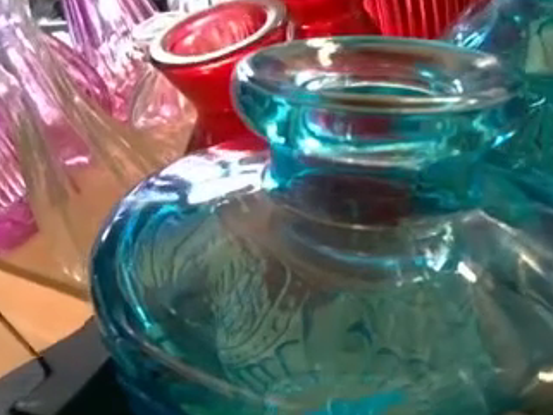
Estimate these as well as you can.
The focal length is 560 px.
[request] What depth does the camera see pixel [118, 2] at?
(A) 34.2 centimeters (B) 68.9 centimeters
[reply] (A) 34.2 centimeters
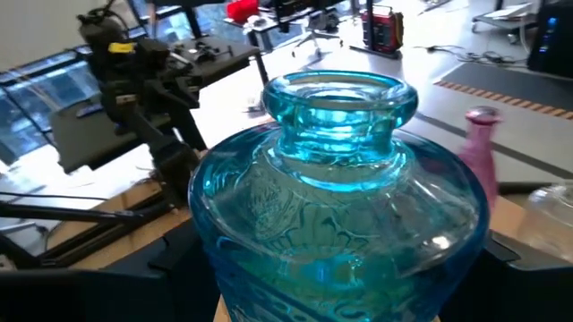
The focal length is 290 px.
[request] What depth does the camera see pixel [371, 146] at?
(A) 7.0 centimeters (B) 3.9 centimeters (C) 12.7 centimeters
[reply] (A) 7.0 centimeters
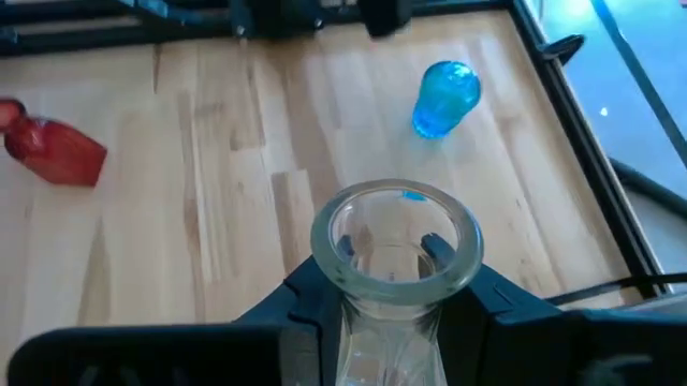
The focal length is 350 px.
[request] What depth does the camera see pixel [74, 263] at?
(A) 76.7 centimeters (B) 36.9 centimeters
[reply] (B) 36.9 centimeters
